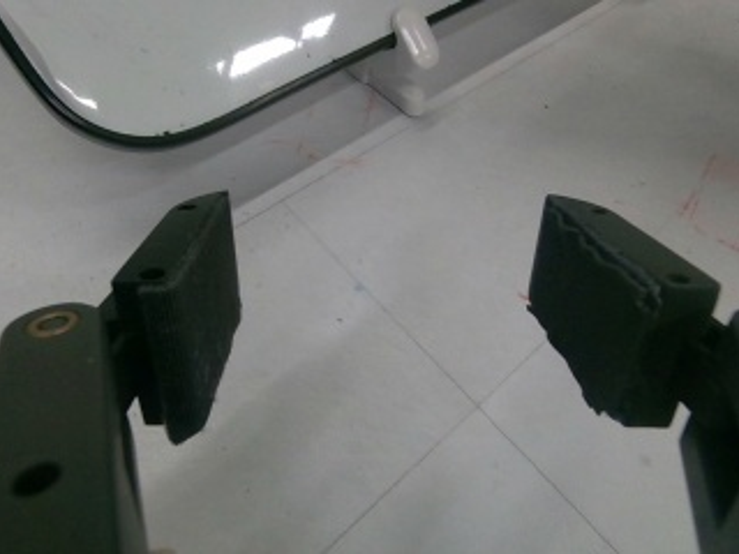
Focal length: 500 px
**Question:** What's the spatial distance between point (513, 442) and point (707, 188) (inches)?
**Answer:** About 5.4 inches

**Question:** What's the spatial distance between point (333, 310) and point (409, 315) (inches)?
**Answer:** About 0.9 inches

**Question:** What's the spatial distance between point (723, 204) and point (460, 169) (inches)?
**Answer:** About 4.0 inches

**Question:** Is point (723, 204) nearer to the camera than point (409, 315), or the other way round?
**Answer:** Point (409, 315)

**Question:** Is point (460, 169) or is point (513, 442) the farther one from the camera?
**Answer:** Point (460, 169)

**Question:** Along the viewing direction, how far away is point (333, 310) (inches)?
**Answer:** About 6.1 inches

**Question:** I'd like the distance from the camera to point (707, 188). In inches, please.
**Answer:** About 7.8 inches

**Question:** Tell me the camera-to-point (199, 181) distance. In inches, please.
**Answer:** About 6.9 inches

